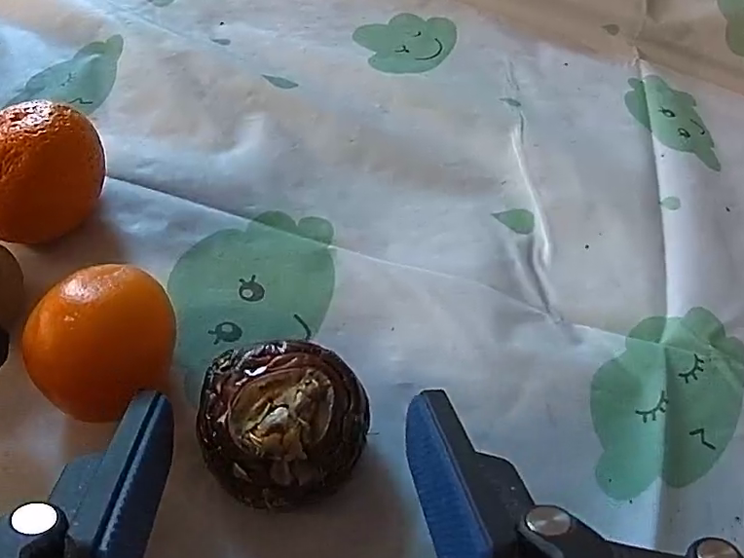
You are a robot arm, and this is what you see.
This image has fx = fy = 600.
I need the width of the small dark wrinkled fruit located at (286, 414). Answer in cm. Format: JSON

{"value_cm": 3.5}

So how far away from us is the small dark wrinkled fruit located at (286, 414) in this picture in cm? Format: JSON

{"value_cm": 11.2}

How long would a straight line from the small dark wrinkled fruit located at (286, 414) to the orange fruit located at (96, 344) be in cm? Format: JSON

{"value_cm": 4.1}

